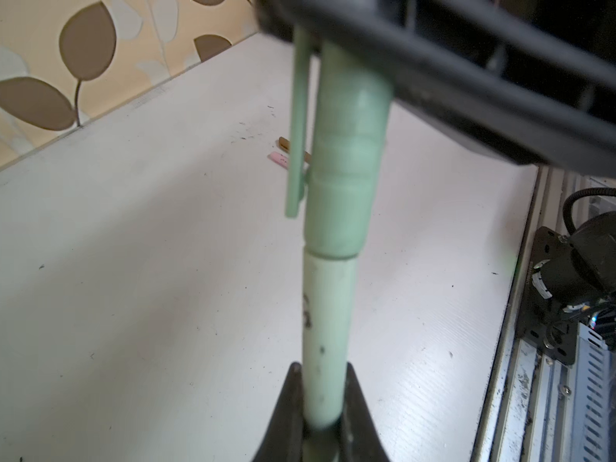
* **range to the point at (x=516, y=244) (cm):** 40
* **the point at (x=188, y=308) → the point at (x=173, y=333) length (cm):** 3
* **range to the point at (x=173, y=333) (cm):** 31
* **depth at the point at (x=177, y=330) (cm):** 31
* **camera depth of the point at (x=596, y=315) (cm):** 35
* **the point at (x=177, y=330) → the point at (x=114, y=355) length (cm):** 6
* **3D distance between the point at (x=596, y=315) and the point at (x=19, y=310) (cm):** 75
